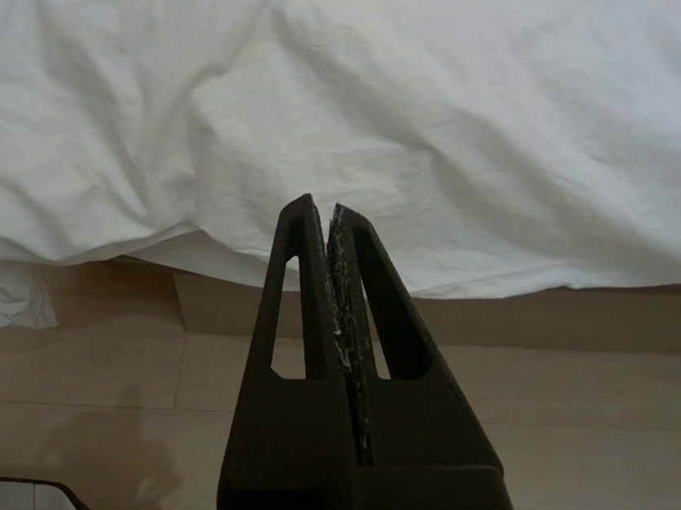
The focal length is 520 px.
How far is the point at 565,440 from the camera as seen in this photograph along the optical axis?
0.80 m

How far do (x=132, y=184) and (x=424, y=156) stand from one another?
0.22 metres

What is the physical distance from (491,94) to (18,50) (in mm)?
345

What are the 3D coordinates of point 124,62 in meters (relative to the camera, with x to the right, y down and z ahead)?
(-0.156, -0.139, 0.361)

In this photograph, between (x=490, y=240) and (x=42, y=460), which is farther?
(x=42, y=460)

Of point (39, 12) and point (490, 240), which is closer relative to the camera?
point (39, 12)

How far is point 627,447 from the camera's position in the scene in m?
0.81

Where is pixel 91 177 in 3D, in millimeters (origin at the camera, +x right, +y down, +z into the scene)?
(-194, -61, 389)

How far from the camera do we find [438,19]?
0.37 metres

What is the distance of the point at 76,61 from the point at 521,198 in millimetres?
348

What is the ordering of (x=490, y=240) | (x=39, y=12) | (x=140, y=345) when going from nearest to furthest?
(x=39, y=12)
(x=490, y=240)
(x=140, y=345)

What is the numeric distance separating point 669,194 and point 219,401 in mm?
611

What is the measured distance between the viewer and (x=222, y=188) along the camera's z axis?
389mm

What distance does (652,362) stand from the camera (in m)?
0.90

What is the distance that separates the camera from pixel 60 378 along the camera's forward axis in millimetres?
759

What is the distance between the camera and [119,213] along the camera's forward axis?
40.2cm

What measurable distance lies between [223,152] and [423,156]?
0.15 metres

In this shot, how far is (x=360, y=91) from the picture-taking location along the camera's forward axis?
0.36m

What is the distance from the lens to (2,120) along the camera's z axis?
1.196ft

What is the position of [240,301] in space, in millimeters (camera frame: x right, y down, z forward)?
(-149, 69, 764)

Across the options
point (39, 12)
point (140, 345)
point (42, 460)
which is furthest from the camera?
point (140, 345)

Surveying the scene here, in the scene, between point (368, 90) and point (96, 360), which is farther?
point (96, 360)

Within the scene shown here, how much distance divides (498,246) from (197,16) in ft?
0.99
